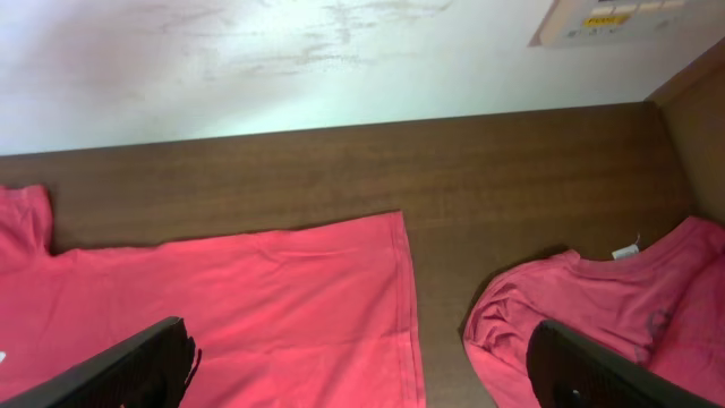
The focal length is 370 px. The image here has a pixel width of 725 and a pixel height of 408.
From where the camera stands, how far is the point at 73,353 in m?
0.40

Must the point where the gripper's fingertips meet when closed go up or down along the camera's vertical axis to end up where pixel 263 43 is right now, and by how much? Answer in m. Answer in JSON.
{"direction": "up", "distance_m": 0.181}

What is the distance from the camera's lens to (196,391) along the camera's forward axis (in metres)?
0.39

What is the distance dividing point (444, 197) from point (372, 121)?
0.450ft

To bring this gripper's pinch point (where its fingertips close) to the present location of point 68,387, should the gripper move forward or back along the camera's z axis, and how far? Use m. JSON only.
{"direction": "back", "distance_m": 0.036}

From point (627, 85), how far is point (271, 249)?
48.9 cm

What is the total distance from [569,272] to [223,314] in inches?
15.56

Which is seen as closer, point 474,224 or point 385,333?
point 385,333

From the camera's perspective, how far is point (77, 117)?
0.41 m

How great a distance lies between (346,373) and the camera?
0.39 metres

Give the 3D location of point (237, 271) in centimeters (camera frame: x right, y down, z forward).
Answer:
(-14.1, 7.9, 42.5)

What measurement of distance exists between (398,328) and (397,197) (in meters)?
0.15

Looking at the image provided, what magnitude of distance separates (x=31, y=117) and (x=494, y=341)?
563mm

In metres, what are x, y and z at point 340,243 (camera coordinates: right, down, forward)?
(-0.022, 0.048, 0.435)

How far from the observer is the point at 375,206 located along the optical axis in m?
0.45

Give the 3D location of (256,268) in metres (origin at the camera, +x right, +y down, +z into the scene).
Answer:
(-0.119, 0.076, 0.426)

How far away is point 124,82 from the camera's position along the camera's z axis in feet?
1.19

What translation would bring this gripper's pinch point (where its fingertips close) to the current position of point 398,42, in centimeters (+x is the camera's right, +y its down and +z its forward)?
(3.8, -18.9, 25.8)

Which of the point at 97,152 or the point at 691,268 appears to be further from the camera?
the point at 97,152

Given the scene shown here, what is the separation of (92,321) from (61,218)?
13.7 centimetres

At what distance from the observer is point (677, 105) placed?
47.4 cm

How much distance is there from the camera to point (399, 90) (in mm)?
426

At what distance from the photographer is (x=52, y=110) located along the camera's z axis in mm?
396

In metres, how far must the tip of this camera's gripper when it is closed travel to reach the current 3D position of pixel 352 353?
0.33

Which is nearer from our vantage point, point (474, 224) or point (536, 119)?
point (474, 224)
